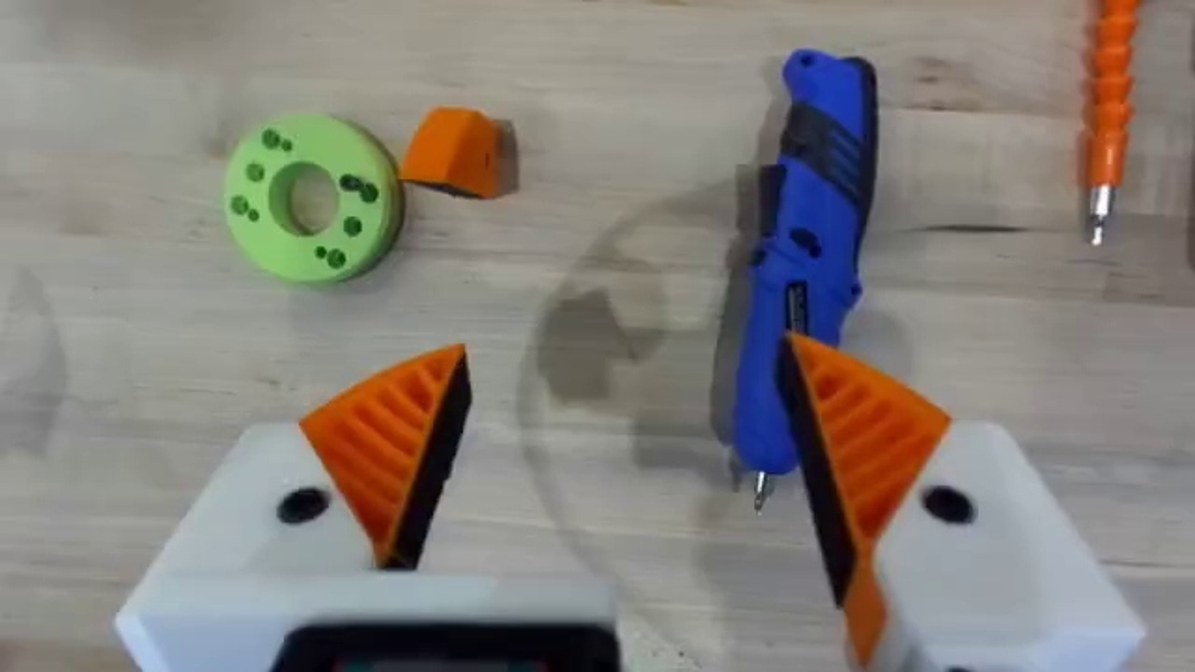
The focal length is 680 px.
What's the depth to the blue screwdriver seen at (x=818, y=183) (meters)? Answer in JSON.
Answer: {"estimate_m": 0.317}
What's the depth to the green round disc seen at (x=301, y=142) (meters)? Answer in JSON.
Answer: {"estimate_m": 0.347}
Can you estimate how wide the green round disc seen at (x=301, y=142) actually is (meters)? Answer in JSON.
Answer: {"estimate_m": 0.090}
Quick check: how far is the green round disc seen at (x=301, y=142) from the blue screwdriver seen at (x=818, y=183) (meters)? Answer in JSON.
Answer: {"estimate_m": 0.257}
